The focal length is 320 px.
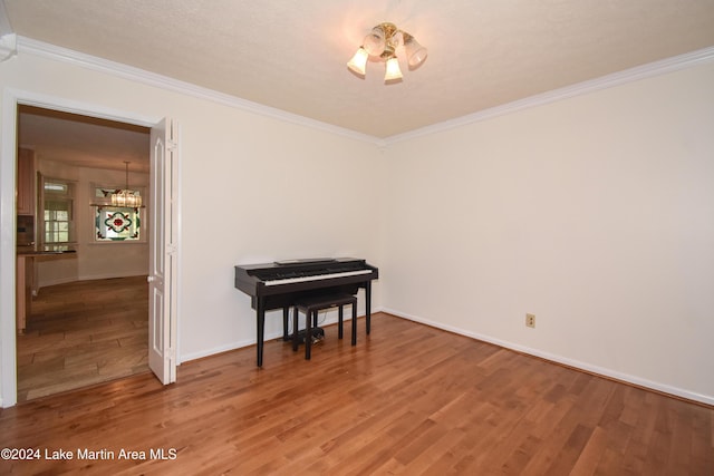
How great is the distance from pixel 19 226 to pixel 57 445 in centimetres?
509

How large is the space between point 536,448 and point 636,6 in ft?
8.43

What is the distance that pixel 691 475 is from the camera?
1.71 m

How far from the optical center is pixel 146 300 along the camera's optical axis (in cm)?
532

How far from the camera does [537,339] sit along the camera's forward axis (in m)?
3.16

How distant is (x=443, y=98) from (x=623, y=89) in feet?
4.68

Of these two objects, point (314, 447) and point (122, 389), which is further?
point (122, 389)

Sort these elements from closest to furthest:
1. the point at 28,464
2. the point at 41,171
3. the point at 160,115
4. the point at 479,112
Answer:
the point at 28,464 → the point at 160,115 → the point at 479,112 → the point at 41,171

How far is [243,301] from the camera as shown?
3334 millimetres

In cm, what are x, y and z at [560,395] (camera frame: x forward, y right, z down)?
(247, 155, 120)

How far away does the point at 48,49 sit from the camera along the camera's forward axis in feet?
7.53

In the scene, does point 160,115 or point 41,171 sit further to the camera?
point 41,171

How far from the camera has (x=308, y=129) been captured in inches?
150

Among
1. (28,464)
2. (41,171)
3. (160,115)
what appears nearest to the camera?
(28,464)

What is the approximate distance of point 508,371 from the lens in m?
2.86

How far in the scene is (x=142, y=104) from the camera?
269cm

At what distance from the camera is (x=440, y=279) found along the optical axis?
13.0ft

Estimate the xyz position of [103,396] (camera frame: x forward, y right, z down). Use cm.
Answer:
(236, -184, 115)

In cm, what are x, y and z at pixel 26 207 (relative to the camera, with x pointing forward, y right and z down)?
(491, -500, -46)

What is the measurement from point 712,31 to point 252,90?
11.0ft

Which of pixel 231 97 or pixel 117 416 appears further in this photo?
pixel 231 97

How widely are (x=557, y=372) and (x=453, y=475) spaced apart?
67.2 inches

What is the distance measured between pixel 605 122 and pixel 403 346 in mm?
2737
